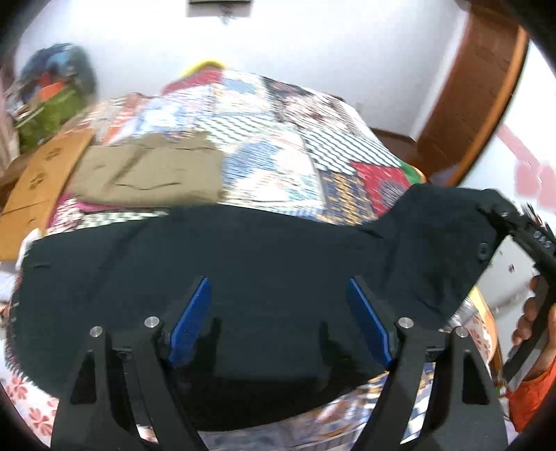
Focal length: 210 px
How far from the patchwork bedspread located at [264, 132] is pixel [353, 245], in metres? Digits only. 0.333
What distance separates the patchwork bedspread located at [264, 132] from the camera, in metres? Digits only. 0.437
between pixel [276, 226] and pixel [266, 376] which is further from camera pixel [276, 226]
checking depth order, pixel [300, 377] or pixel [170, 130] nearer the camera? pixel [300, 377]
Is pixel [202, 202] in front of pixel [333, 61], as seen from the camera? Yes
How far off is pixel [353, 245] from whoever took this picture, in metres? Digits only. 0.219
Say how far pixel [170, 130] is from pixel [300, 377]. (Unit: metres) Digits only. 0.541
